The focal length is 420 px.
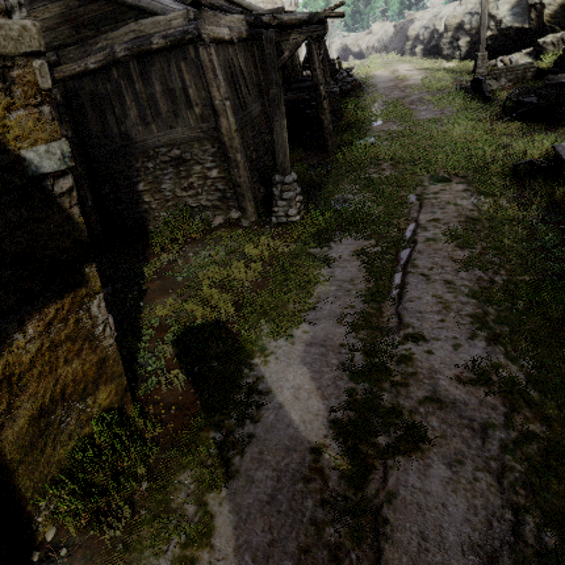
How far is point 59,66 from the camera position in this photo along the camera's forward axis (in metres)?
10.8

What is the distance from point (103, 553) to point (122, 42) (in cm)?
1104

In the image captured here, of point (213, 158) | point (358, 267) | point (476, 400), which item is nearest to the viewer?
point (476, 400)

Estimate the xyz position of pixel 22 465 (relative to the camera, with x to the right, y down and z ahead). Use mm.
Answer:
(-2973, 2066, 4777)

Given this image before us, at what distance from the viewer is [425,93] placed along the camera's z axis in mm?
21525

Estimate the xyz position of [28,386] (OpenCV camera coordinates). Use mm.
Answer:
(-2918, 1180, 4687)

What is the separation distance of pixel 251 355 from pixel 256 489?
234 cm

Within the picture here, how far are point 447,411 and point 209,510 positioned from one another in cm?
319

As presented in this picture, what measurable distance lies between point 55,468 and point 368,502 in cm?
372

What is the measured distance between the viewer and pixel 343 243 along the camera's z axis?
9.84 metres

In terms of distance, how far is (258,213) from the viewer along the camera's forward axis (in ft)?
38.9

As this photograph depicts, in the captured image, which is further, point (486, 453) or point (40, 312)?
point (486, 453)

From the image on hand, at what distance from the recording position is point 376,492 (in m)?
5.18

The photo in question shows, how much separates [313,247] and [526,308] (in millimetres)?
4225

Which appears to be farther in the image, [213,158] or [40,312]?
[213,158]

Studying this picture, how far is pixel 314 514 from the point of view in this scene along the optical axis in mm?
5006

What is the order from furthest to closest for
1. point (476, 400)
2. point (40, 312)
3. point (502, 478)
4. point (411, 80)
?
point (411, 80), point (476, 400), point (502, 478), point (40, 312)

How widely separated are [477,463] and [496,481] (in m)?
0.24

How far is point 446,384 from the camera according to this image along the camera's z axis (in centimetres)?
629

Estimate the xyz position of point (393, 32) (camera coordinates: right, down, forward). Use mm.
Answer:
(13152, -29994, 48602)

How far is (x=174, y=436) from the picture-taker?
6183 mm

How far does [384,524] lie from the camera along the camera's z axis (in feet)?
16.0

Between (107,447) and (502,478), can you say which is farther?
(107,447)
